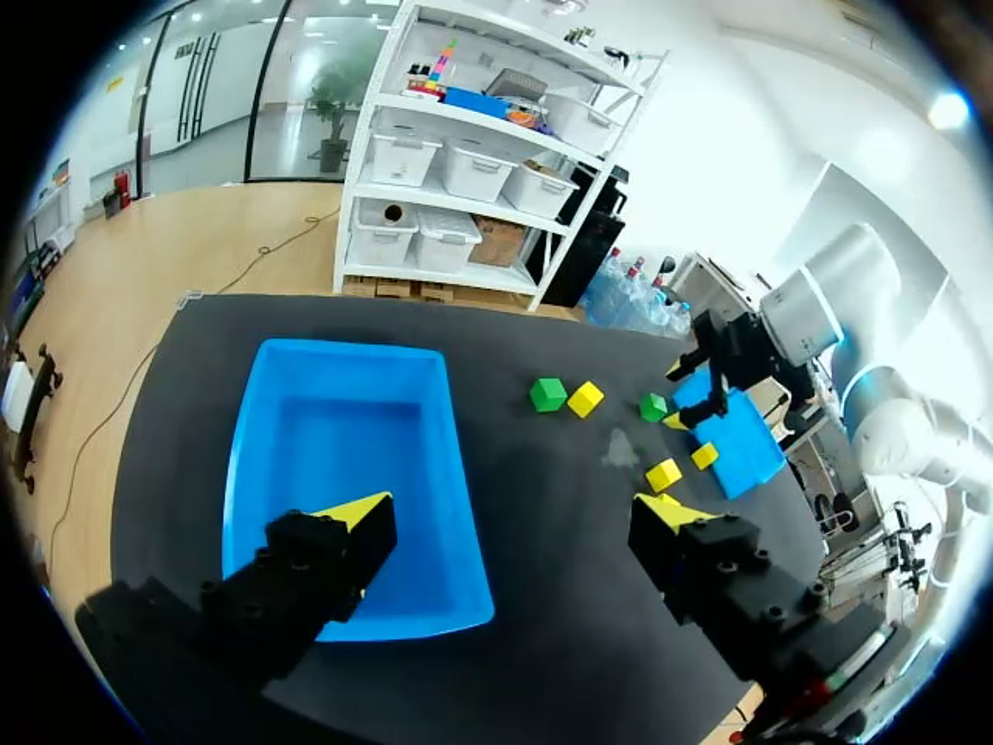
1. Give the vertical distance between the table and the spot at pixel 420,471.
0.0 cm
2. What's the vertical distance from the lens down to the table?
27.9 cm
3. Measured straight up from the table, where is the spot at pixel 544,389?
2.6 cm
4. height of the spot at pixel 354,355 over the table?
6.7 cm
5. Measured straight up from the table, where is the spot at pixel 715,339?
17.9 cm
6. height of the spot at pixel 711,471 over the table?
0.0 cm
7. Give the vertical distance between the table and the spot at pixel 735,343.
18.8 cm
